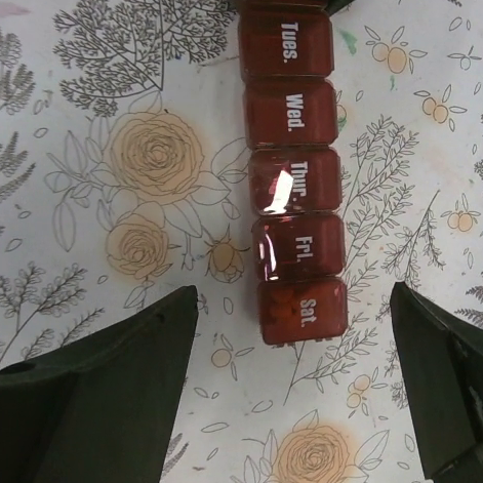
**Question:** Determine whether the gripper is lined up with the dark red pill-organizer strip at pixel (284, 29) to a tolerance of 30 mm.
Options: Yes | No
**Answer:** No

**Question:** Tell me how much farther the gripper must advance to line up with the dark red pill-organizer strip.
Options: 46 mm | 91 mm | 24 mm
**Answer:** 91 mm

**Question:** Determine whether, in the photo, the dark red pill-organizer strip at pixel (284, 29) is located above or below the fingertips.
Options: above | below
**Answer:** above

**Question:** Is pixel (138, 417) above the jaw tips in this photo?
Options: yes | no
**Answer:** no

